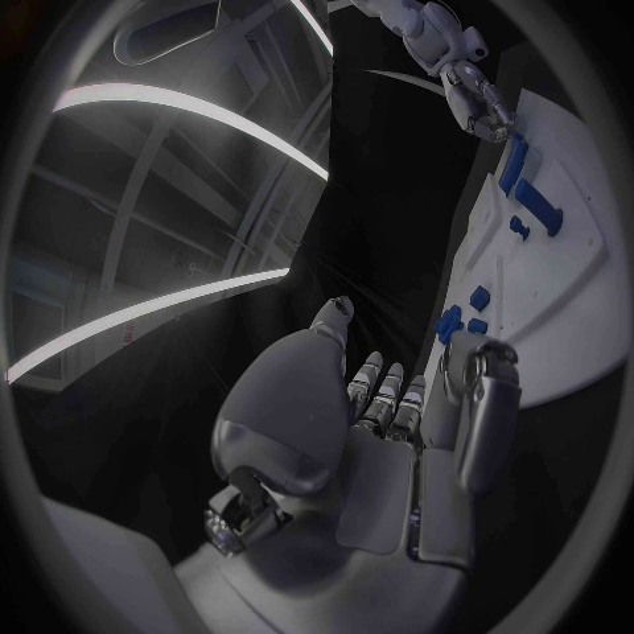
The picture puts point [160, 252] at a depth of 1.62m.
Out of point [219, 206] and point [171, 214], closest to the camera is point [171, 214].
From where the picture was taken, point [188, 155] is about 1.38m away.
